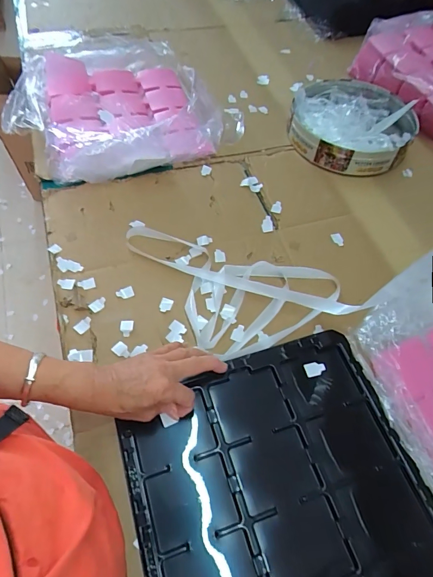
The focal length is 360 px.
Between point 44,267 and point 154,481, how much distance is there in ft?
4.250

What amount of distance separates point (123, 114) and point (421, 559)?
2.971 ft

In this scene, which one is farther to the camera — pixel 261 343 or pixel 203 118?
pixel 203 118

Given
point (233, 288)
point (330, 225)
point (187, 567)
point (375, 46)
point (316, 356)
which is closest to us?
point (187, 567)

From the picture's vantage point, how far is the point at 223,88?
3.289ft

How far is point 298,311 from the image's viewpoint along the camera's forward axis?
22.89 inches

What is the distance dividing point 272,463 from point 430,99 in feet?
2.777

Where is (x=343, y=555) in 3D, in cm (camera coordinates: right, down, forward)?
(14.0, 29.4, 40.1)

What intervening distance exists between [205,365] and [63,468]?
19.9 cm

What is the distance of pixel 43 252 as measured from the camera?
1547 mm

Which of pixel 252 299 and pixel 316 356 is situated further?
pixel 252 299

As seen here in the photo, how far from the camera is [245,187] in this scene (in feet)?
2.392

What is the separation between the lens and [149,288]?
23.01 inches

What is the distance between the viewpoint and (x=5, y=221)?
1.623 m

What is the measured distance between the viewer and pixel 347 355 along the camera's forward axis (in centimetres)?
52.7

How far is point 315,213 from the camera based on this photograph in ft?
2.526

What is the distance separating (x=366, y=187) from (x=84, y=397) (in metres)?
0.697

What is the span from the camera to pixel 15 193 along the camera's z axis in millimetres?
1757

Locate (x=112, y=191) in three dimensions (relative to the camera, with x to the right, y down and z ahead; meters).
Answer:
(-0.199, -0.186, 0.696)

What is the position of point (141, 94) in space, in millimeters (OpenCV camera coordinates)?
(-179, -465, 873)

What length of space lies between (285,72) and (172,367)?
2.961ft

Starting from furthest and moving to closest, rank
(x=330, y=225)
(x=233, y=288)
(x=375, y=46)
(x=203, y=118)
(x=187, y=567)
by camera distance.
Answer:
(x=375, y=46) > (x=203, y=118) > (x=330, y=225) > (x=233, y=288) > (x=187, y=567)
